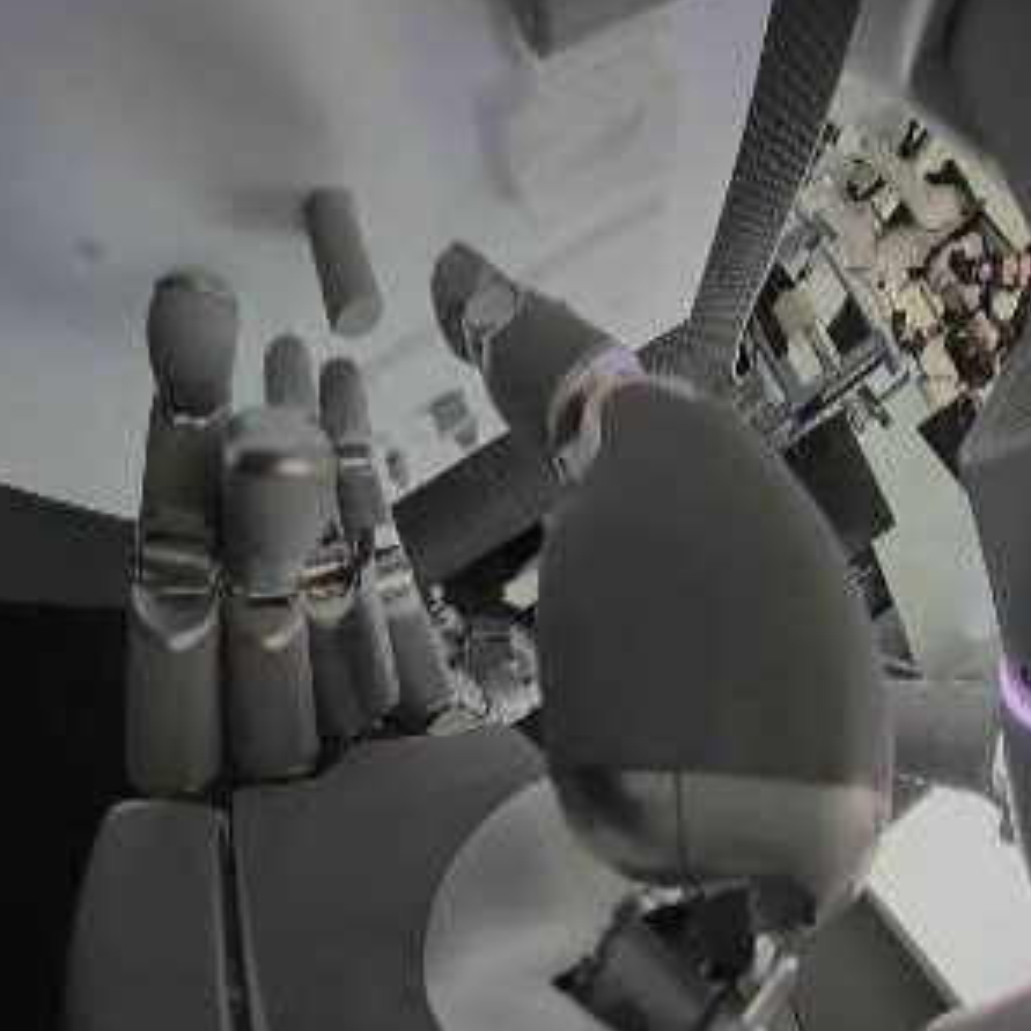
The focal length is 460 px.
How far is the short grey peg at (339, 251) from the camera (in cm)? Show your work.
Actual size ≈ 4.2 cm
Endpoints: (323, 188), (362, 336)
Apparent size = √((362 − 323)² + (336 − 188)²) = 153 px
Depth = focal length × actual size / apparent size = 460 × 4.2 / 153 = 12.6 cm
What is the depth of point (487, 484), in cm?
48.1
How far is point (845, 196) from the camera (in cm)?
173.0
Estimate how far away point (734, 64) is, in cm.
16.0
